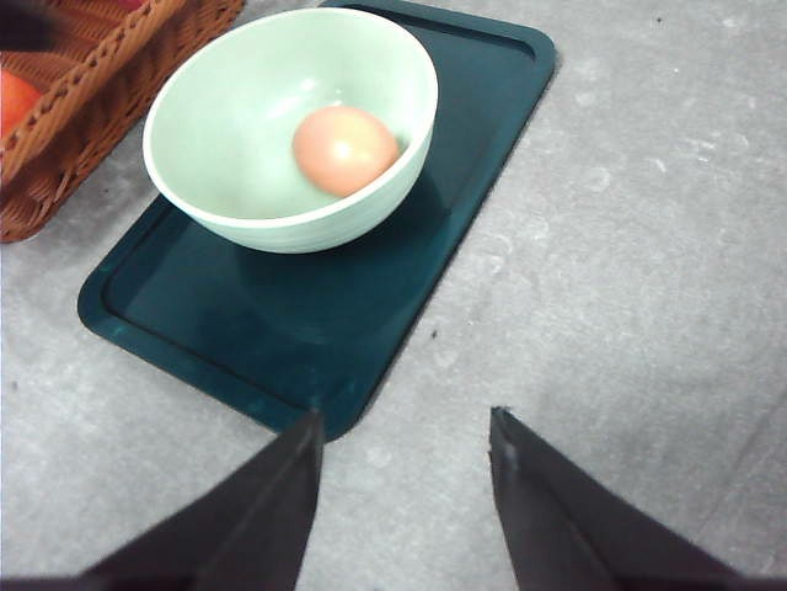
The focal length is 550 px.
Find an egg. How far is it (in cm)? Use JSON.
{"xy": [342, 147], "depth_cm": 26.5}
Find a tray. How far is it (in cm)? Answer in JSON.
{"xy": [283, 335], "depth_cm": 26.1}
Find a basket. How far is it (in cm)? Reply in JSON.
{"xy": [113, 56], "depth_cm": 28.7}
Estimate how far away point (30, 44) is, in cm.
20.2
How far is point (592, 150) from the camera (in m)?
0.291
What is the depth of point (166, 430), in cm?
24.9
